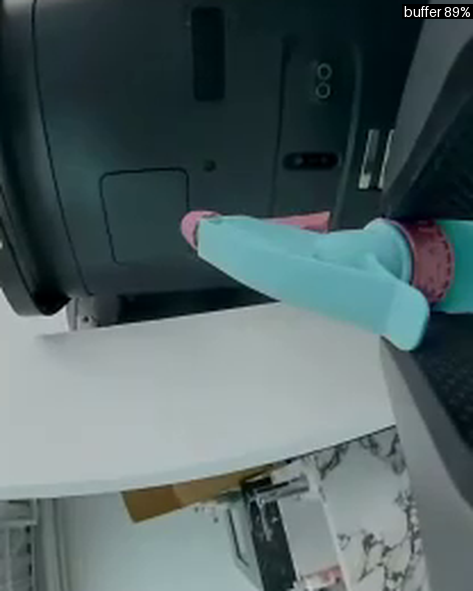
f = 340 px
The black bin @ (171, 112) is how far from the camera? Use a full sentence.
The black bin @ (171, 112) has a depth from the camera of 395 mm.

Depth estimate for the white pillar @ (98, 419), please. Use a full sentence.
Looking through the camera, the white pillar @ (98, 419) is about 464 mm away.

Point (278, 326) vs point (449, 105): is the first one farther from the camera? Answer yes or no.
Yes.

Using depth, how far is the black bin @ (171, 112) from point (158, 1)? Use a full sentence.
The Euclidean distance from the black bin @ (171, 112) to point (158, 1) measures 141 mm.

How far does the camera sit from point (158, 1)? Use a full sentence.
From the viewpoint of this photo, point (158, 1) is 320 mm away.

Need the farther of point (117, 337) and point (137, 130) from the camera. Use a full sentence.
As for point (117, 337) and point (137, 130), the farther away is point (117, 337).

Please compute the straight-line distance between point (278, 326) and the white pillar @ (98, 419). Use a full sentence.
The distance from point (278, 326) to the white pillar @ (98, 419) is 322 mm.

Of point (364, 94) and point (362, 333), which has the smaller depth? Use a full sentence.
Of point (364, 94) and point (362, 333), the camera is closer to point (364, 94).

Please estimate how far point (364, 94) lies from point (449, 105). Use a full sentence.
Measured in 3D, the distance from point (364, 94) to point (449, 105) is 472 mm.

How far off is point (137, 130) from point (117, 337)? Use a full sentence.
Point (117, 337) and point (137, 130) sit about 323 mm from each other.

